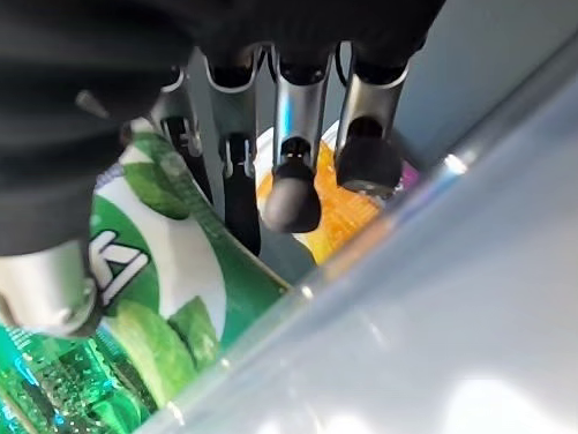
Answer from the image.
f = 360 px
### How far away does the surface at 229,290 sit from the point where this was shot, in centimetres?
12.3

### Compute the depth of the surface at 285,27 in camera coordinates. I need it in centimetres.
7.1

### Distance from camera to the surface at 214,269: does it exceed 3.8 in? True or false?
true

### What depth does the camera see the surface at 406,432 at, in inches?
5.6

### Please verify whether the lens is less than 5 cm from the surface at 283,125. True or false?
false

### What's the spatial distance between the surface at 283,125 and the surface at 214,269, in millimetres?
54

